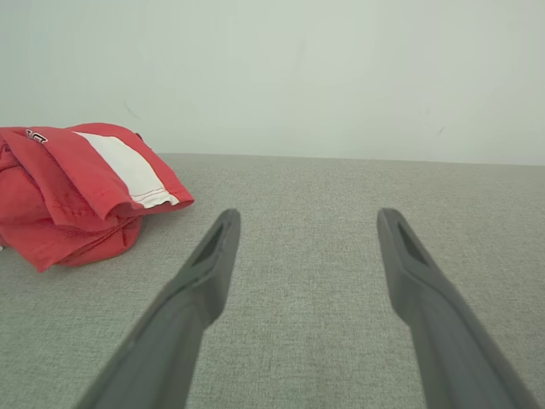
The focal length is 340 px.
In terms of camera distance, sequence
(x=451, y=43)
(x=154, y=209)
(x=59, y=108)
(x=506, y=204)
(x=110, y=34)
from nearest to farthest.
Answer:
(x=154, y=209), (x=506, y=204), (x=451, y=43), (x=110, y=34), (x=59, y=108)

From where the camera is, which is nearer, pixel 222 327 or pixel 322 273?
pixel 222 327

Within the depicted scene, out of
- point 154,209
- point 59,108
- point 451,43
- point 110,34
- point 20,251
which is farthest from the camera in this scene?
point 59,108

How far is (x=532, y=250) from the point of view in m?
0.278

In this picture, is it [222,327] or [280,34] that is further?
[280,34]

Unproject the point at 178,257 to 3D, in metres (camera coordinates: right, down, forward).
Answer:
(-0.078, 0.045, 0.295)

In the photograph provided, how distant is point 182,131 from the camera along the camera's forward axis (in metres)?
0.685

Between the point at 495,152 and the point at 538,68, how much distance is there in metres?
0.162

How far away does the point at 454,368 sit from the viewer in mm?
61

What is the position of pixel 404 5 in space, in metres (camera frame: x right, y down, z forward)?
(0.216, -0.326, 0.537)

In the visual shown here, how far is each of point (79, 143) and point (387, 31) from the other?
0.500m

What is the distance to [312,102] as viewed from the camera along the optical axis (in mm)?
627

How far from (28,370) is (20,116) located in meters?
0.665

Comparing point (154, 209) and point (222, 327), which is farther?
point (154, 209)

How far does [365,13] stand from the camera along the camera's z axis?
21.70 inches

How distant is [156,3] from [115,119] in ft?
0.745

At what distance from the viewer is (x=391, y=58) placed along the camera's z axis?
57.6cm

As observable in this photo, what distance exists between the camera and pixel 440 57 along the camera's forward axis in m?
0.565

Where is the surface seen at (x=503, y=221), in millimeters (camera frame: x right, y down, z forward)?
(232, 16, 318)

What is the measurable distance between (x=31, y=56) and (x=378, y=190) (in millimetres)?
675

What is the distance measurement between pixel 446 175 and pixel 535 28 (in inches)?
14.00

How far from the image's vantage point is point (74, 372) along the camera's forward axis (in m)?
0.218

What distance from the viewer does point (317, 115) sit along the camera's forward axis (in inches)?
25.10
